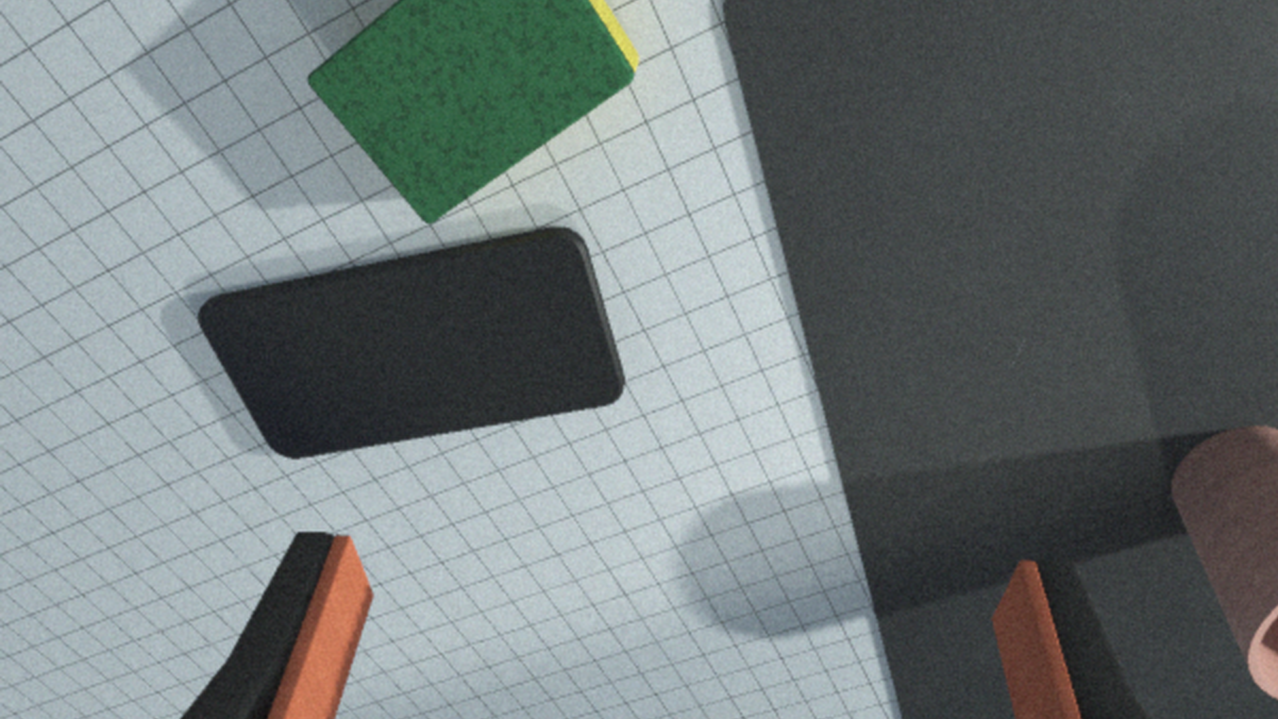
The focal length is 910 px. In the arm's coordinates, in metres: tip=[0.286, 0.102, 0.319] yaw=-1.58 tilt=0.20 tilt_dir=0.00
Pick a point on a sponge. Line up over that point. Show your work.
Sponge: pixel (475, 71)
Going straight down, the gripper lands at: (702, 85)
Error right in the picture ≈ -0.070 m
Error up in the picture ≈ 0.008 m
Picture right, in the arm's axes = (cos(yaw), sin(yaw)) = (cos(-1.58), sin(-1.58)) = (-0.009, -1.000)
Picture up, in the arm's axes = (-sin(yaw), cos(yaw)) = (1.000, -0.009)
Move = error right × picture right + error up × picture up = -0.070 × (-0.009, -1.000) + 0.008 × (1.000, -0.009) = (0.009, 0.070) m
Target = tip + move = (0.286, 0.102) + (0.009, 0.070) = (0.295, 0.172) m
Distance to move = √(0.009² + 0.070²) = 0.071 m
Lined up already (within 0.02 m)? 0.071 ≥ 0.02, so no
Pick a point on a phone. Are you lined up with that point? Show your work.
Phone: pixel (419, 345)
Going straight down, the gripper lands at: (702, 85)
Error right in the picture ≈ -0.108 m
Error up in the picture ≈ -0.101 m
Picture right, in the arm's axes = (cos(yaw), sin(yaw)) = (cos(-1.58), sin(-1.58)) = (-0.009, -1.000)
Picture up, in the arm's axes = (-sin(yaw), cos(yaw)) = (1.000, -0.009)
Move = error right × picture right + error up × picture up = -0.108 × (-0.009, -1.000) + (-0.101) × (1.000, -0.009) = (-0.100, 0.109) m
Target = tip + move = (0.286, 0.102) + (-0.100, 0.109) = (0.186, 0.211) m
Distance to move = √((-0.100)² + 0.109²) = 0.148 m
Lined up (within 0.02 m)? 0.148 ≥ 0.02, so no
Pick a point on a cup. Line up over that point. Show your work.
Cup: pixel (1274, 554)
Going straight down, the gripper lands at: (702, 85)
Error right in the picture ≈ 0.210 m
Error up in the picture ≈ -0.132 m
Picture right, in the arm's axes = (cos(yaw), sin(yaw)) = (cos(-1.58), sin(-1.58)) = (-0.009, -1.000)
Picture up, in the arm's axes = (-sin(yaw), cos(yaw)) = (1.000, -0.009)
Move = error right × picture right + error up × picture up = 0.210 × (-0.009, -1.000) + (-0.132) × (1.000, -0.009) = (-0.134, -0.209) m
Target = tip + move = (0.286, 0.102) + (-0.134, -0.209) = (0.152, -0.107) m
Distance to move = √((-0.134)² + (-0.209)²) = 0.248 m
Lined up already (within 0.02 m)? 0.248 ≥ 0.02, so no
